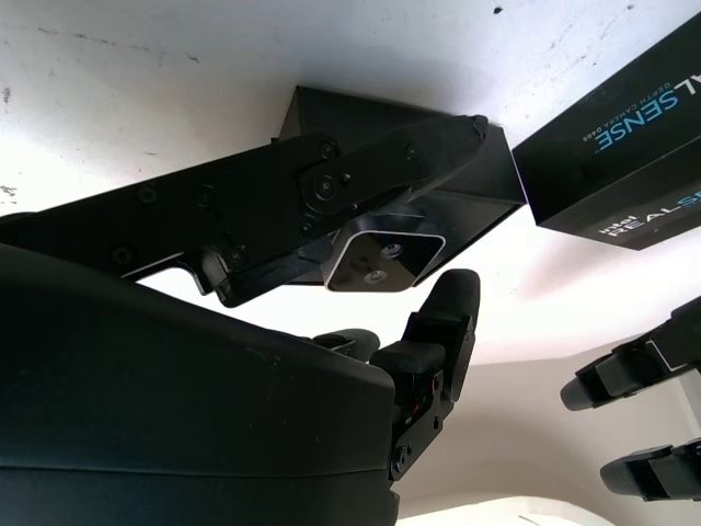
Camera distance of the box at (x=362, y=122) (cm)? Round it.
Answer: 15
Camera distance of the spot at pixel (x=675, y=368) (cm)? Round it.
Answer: 23
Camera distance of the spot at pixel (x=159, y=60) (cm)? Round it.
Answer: 13
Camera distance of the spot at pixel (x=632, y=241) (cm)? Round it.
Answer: 21
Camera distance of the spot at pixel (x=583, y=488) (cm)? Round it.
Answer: 94
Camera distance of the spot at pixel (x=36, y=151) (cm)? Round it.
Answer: 16
